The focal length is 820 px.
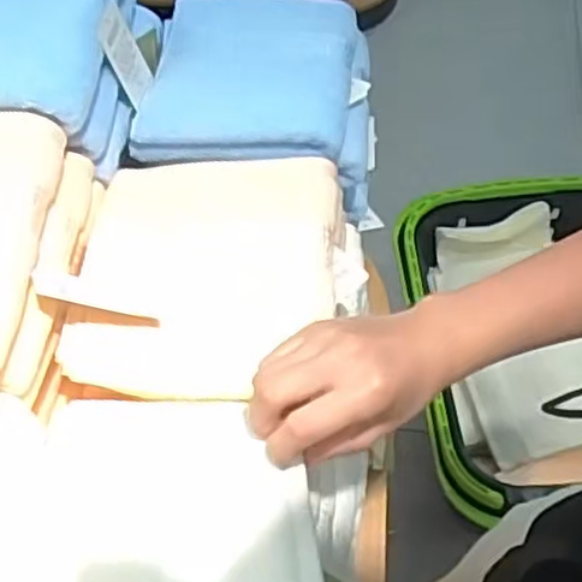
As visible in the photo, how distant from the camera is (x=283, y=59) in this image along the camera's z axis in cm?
64.1

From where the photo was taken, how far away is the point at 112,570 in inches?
16.31

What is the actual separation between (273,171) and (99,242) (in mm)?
131

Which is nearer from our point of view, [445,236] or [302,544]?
[302,544]

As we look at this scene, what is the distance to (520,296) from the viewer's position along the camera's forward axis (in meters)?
0.45

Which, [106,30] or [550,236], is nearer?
[106,30]

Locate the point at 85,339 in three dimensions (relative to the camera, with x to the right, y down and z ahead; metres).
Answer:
(-0.127, 0.030, 0.507)

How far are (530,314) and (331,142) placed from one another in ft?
0.71

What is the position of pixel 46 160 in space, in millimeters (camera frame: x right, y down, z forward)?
(-157, -84, 527)

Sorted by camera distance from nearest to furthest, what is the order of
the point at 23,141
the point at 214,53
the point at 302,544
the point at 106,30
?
the point at 302,544
the point at 23,141
the point at 106,30
the point at 214,53

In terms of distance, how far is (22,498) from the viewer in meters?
0.50

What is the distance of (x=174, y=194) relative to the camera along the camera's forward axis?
573mm

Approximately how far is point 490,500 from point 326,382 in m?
0.69

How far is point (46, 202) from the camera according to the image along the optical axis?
512 mm

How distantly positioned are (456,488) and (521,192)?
19.05 inches

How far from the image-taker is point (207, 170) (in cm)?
59.3

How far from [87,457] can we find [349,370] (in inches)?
8.23

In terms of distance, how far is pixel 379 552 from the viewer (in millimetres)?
757

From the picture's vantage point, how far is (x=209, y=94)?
2.062ft

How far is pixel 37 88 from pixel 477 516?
0.75 meters

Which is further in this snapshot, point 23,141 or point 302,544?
point 23,141

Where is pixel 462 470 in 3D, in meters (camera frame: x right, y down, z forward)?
(0.217, 0.227, 1.032)

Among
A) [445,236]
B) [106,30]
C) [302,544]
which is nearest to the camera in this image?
[302,544]
